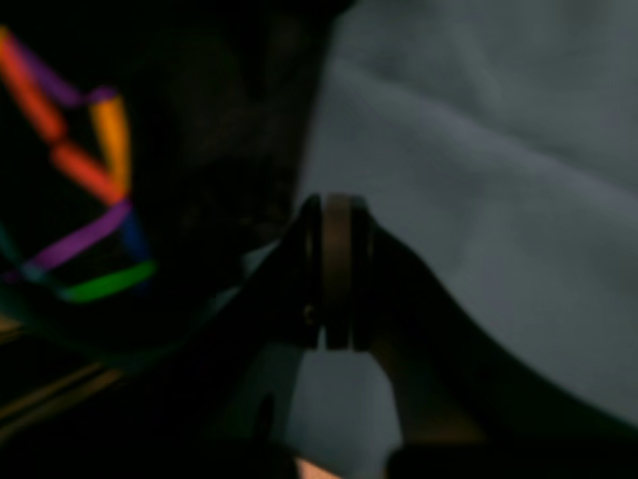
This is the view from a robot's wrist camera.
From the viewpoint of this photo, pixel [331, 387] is 6.3 in away.
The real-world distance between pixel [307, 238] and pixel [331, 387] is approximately 3.7 in.
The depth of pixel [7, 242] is 6.1 in.
